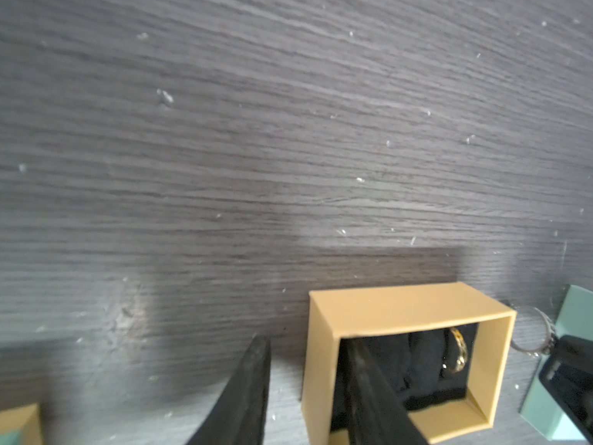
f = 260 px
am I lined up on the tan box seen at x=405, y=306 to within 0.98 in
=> no
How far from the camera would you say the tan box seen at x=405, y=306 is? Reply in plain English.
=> 3.6 in or so.
